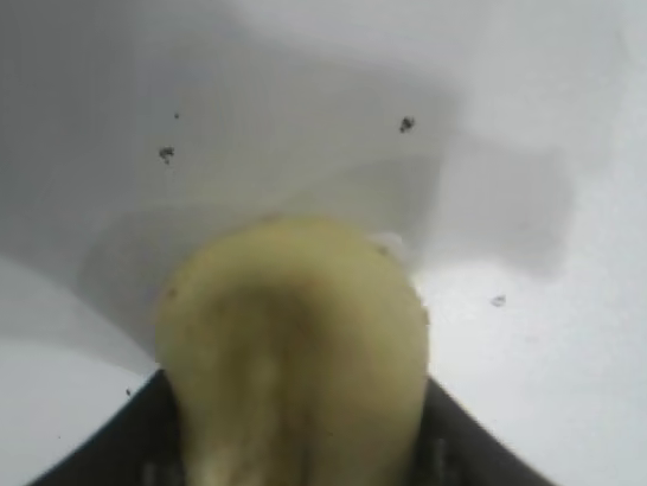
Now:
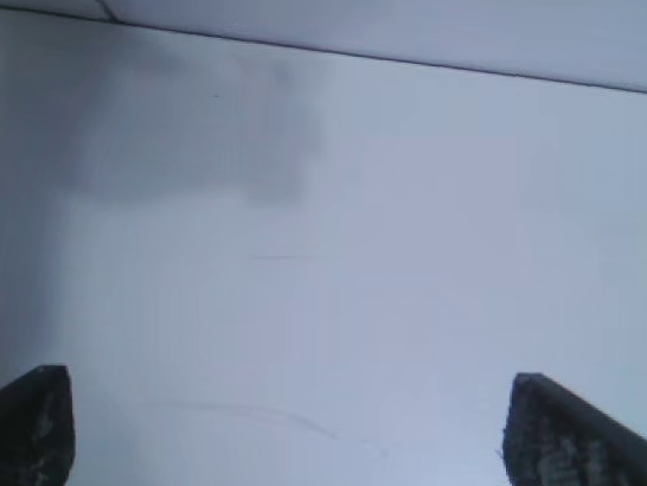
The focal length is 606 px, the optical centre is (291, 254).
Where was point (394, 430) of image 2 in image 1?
out of view
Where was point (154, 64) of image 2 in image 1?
out of view
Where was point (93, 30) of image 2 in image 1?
out of view
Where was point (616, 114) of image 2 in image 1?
out of view
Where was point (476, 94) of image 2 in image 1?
out of view
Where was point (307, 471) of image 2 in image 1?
out of view
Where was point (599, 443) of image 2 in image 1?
on the gripper
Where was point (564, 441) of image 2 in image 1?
on the gripper
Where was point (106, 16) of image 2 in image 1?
out of view
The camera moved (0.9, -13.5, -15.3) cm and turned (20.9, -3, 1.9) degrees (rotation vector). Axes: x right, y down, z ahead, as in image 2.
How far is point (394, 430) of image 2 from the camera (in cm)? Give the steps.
Same point in image 1: out of view, so can't triangulate
Estimated depth ≈ 26.7 cm
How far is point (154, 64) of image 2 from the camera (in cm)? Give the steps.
Same point in image 1: out of view, so can't triangulate
Estimated depth ≈ 27.9 cm
